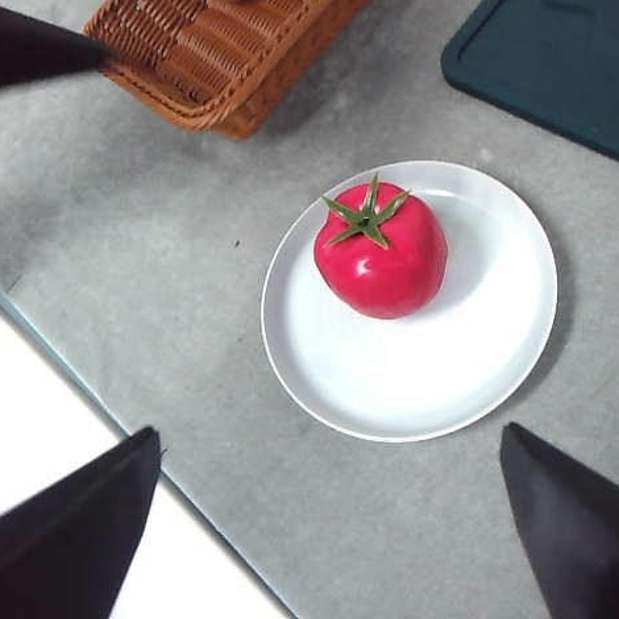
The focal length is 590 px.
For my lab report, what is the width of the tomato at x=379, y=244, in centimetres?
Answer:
around 7.3 centimetres
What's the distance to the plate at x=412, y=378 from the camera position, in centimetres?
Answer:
around 36.1 centimetres
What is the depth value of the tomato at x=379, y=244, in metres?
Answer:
around 0.323 metres
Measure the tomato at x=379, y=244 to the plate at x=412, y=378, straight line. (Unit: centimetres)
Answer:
around 9.0 centimetres
